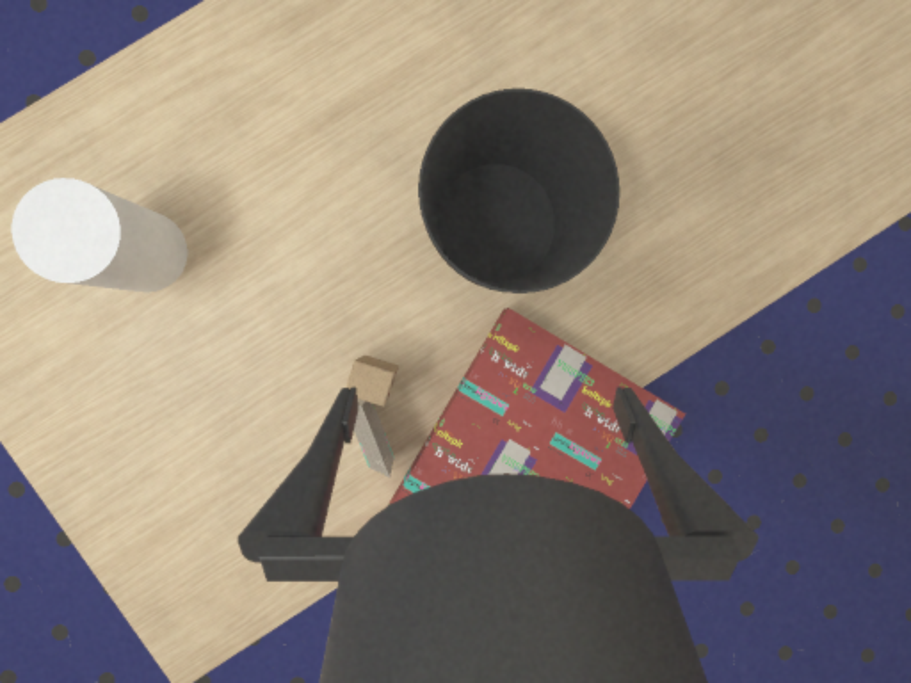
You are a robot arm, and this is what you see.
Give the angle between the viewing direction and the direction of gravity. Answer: 4°
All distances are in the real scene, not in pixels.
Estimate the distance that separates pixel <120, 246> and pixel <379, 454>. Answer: 17.7 cm
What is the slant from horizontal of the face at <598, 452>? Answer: 0°
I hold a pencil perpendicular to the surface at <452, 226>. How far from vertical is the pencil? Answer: 0°
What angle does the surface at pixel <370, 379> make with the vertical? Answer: 90°
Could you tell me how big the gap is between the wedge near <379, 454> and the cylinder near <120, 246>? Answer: 13.6 cm
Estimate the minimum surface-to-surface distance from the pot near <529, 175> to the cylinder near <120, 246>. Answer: 15.3 cm
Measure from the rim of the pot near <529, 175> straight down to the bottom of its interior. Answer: 8.8 cm
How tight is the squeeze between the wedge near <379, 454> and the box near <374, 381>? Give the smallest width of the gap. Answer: 0.4 cm
